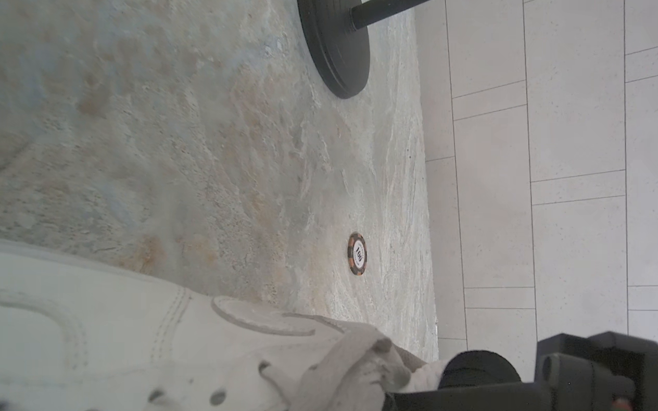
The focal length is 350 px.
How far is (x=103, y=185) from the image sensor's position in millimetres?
145

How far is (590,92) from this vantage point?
55.6cm

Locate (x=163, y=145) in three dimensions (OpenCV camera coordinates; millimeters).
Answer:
(-77, -25, 172)

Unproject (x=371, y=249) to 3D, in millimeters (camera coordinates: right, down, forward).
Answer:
(47, 48, 378)

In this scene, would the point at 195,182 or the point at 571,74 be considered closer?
the point at 195,182

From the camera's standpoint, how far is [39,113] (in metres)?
0.13

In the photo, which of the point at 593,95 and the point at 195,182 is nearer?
the point at 195,182

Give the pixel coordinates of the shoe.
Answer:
[35, 337]

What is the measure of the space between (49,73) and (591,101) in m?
0.67

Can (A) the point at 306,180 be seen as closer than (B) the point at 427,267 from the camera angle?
Yes

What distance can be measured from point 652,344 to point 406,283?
359 mm

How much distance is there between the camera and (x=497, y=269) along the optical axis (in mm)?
621

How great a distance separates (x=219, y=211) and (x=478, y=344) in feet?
2.02

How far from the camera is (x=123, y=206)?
0.494 ft

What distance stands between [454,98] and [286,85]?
18.58 inches

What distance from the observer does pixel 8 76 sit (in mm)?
125

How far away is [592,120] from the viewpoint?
1.821 feet

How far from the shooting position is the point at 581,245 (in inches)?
22.06
